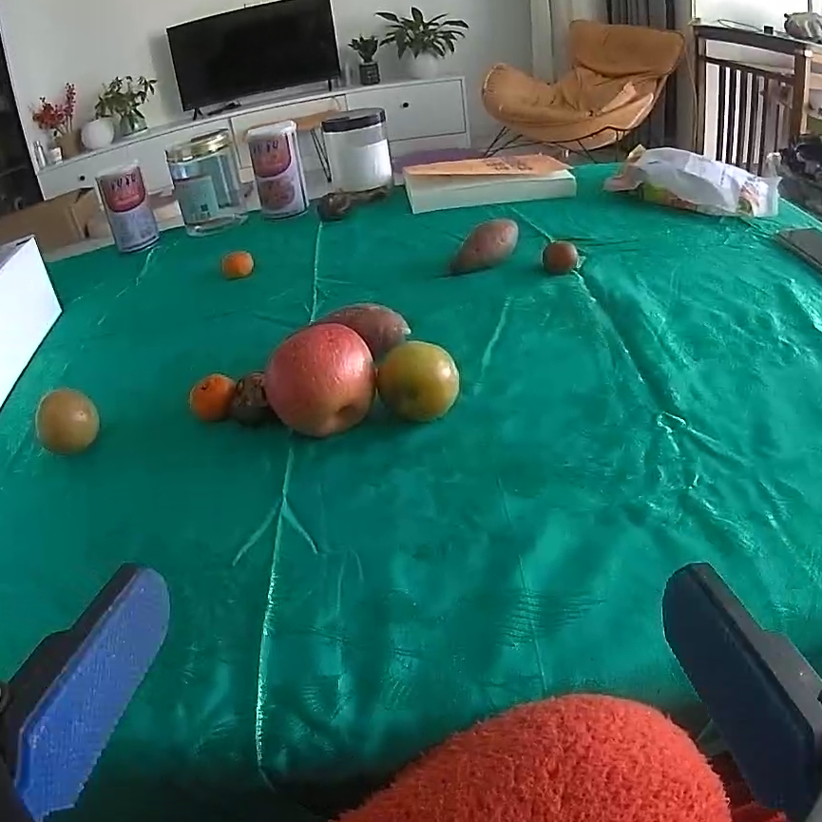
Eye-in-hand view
Compute the depth of the big red apple near (321, 369) in camera coordinates. (Unit: centimeters) Don't use digits.
=> thirty-three centimetres
The big red apple near (321, 369) less wide than 10 centimetres? (Y/N)
=> Y
